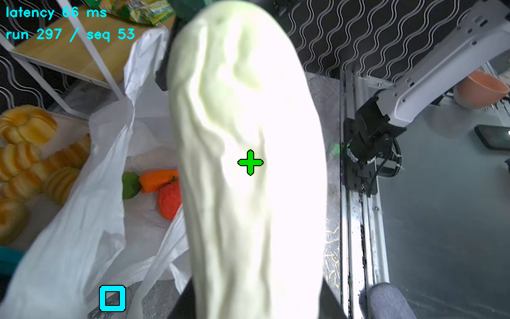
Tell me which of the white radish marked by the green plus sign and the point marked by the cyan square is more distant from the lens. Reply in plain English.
Looks like the point marked by the cyan square.
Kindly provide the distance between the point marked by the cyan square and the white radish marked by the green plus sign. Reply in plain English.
~17.2 in
